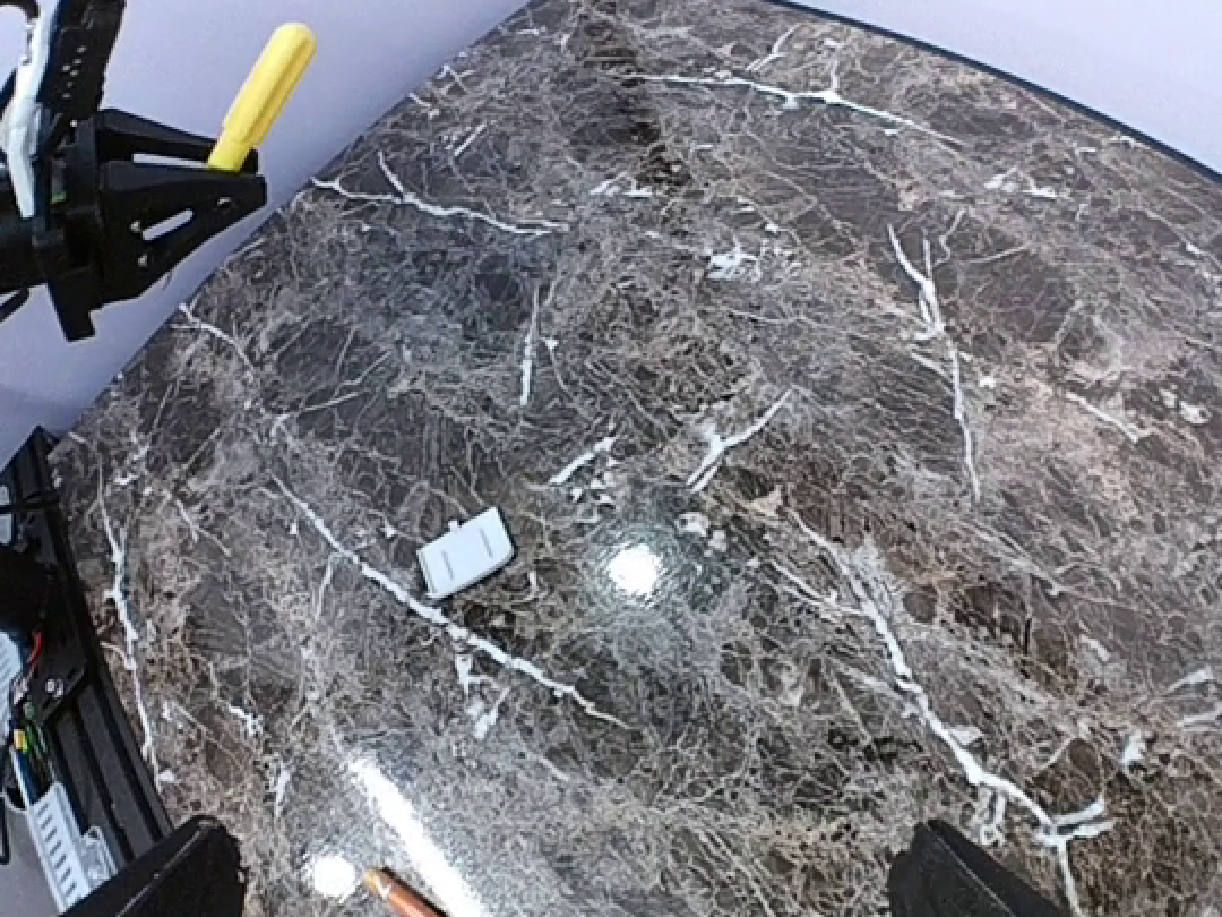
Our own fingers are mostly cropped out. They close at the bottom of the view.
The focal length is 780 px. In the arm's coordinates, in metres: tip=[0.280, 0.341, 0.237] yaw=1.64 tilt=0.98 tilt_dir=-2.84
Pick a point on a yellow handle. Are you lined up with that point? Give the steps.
Yellow handle: pixel (288, 50)
Where the gripper would land if lowered straight down: (757, 863)
Gap right in the image ≈ -0.122 m
Gap up in the image ≈ 0.282 m
Image right, in the arm's axes = (cos(yaw), sin(yaw)) = (cos(1.64), sin(1.64)) = (-0.069, 0.998)
Image up, in the arm's axes = (-sin(yaw), cos(yaw)) = (-0.998, -0.069)
Move = gap right × image right + gap up × image up = -0.122 × (-0.069, 0.998) + 0.282 × (-0.998, -0.069) = (-0.273, -0.141) m
New position = tip + move = (0.280, 0.341) + (-0.273, -0.141) = (0.007, 0.200) m
Distance to move = √((-0.273)² + (-0.141)²) = 0.307 m
Lined up (within 0.02 m)? 0.307 ≥ 0.02, so no
